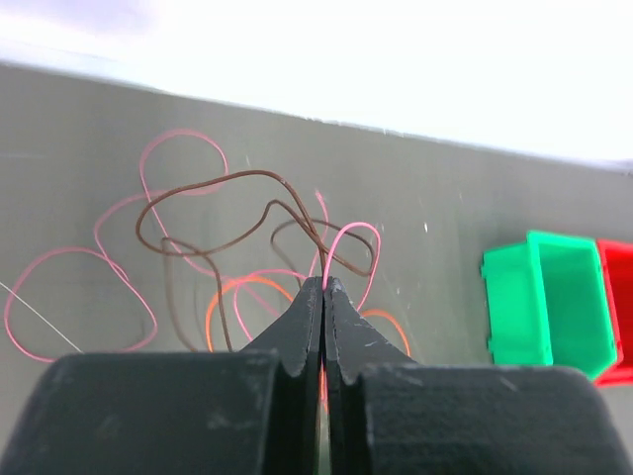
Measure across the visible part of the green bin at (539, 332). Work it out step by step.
True size ~ 13.3 cm
Opposite edges: (489, 312), (606, 301)
Size in the image = sqrt((606 - 489)**2 + (312 - 301)**2) = 118 px
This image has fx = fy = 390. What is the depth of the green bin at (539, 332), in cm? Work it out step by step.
Depth = focal length * true size / size in the image = 390 * 13.3 / 118 = 44.0 cm
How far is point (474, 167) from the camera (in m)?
0.525
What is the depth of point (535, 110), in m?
0.517
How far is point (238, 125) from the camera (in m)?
0.395
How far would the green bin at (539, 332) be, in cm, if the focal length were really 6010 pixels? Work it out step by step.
Depth = focal length * true size / size in the image = 6010 * 13.3 / 118 = 677.4 cm
